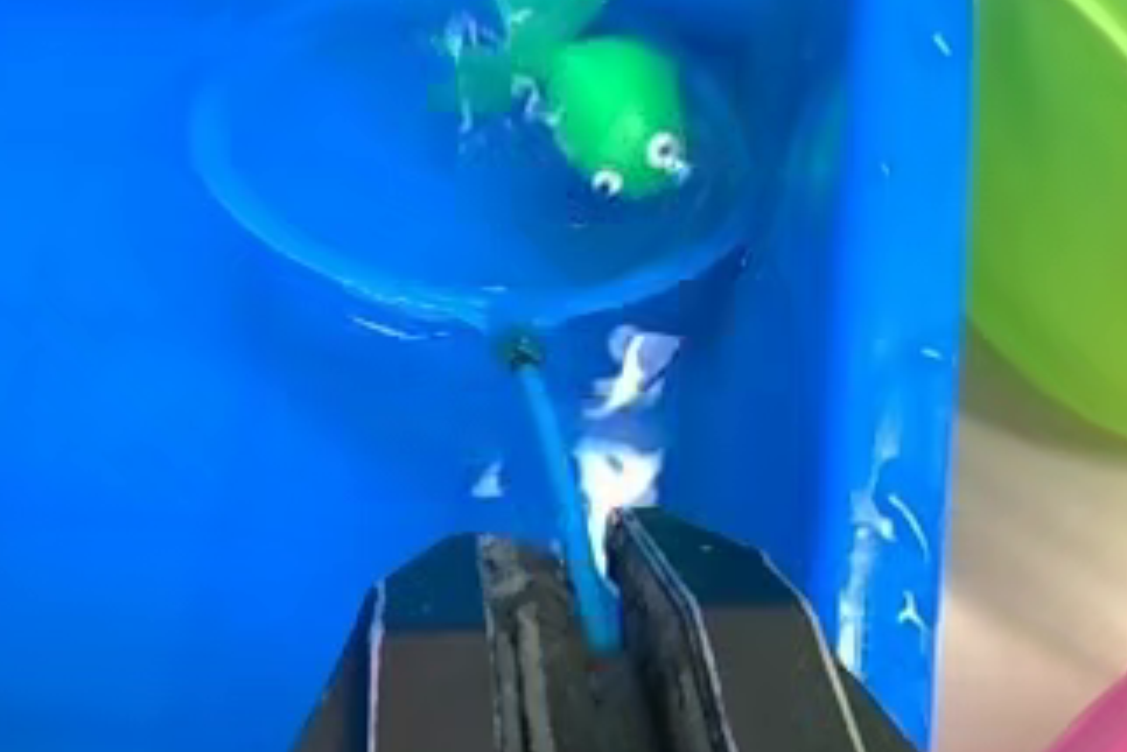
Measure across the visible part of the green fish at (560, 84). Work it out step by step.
Physical span ≈ 2.8 cm
Opposite edges: (468, 118), (659, 49)
Span in pixels = √((659 - 468)² + (118 - 49)²) = 203 px
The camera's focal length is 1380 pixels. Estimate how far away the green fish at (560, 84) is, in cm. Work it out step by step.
Distance = focal length · physical span / span in pixels = 1380 · 2.8 / 203 = 19.0 cm
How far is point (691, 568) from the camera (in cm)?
7.8
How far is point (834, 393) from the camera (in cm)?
11.1
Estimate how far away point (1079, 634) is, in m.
0.19
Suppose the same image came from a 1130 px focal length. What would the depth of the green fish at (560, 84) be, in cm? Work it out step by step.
Distance = focal length · physical span / span in pixels = 1130 · 2.8 / 203 = 15.6 cm
